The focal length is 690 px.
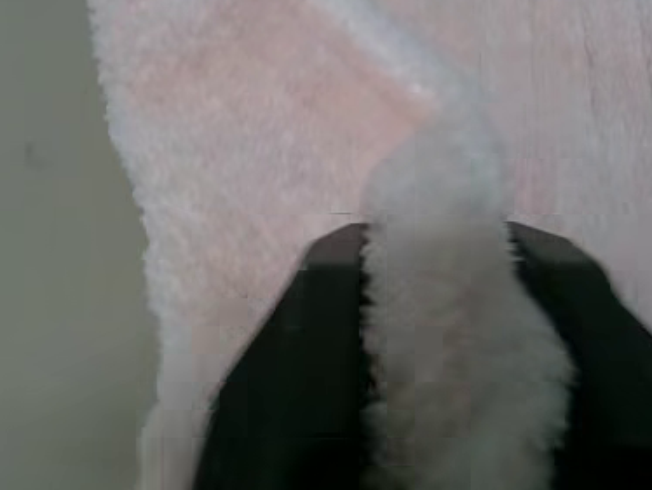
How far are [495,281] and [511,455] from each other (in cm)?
1.7

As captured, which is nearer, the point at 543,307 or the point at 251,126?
the point at 543,307

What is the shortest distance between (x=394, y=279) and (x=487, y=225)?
0.012m

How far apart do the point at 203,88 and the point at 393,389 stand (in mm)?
61

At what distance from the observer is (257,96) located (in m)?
0.105

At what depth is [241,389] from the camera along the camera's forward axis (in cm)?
6.3

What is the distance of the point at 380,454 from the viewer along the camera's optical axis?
0.067 metres

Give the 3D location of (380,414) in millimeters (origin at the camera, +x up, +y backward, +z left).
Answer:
(-16, -68, -5)

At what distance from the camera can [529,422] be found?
62 mm

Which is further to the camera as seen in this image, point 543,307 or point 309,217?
point 309,217

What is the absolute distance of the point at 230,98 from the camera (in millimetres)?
106

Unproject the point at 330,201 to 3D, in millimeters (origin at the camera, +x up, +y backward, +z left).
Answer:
(6, -99, -1)

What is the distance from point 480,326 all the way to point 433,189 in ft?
0.064

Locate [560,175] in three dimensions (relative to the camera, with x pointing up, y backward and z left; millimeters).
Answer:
(11, -103, -36)

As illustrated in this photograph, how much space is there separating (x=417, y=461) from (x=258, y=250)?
0.045 m

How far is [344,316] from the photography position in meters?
0.062

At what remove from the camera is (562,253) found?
0.230 feet

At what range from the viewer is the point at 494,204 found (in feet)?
0.255

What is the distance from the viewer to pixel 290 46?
10.4 cm
